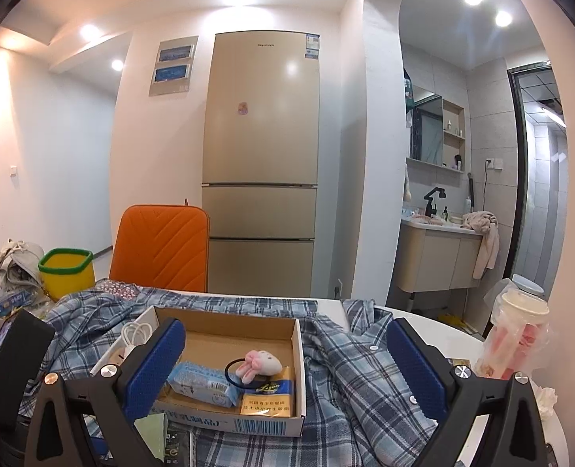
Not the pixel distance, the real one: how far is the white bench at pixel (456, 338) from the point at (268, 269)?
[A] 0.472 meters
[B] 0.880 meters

B

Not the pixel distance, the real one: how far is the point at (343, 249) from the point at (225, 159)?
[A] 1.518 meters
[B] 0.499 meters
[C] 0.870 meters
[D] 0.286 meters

C

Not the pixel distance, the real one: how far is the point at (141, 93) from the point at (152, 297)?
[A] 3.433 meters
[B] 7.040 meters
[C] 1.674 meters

C

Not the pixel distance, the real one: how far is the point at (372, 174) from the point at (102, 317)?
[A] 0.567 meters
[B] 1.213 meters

B

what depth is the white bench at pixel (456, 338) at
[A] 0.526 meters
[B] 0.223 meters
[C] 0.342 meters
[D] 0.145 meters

C

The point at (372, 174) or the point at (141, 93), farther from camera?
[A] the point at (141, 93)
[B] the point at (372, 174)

A

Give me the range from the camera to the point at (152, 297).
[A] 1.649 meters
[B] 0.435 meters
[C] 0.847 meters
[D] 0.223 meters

B

